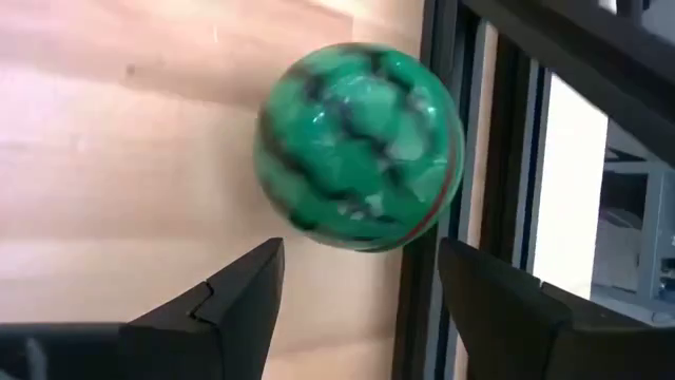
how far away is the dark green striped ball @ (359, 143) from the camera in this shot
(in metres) It's roughly 0.084 metres from the lens.
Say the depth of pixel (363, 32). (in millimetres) Roughly 134 millimetres.
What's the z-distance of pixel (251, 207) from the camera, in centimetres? I'd say 12.0 centimetres.
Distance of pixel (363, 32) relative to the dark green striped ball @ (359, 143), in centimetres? That's roughly 7.1 centimetres.
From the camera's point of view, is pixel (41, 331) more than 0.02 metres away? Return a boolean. true
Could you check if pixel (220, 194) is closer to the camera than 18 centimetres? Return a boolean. true
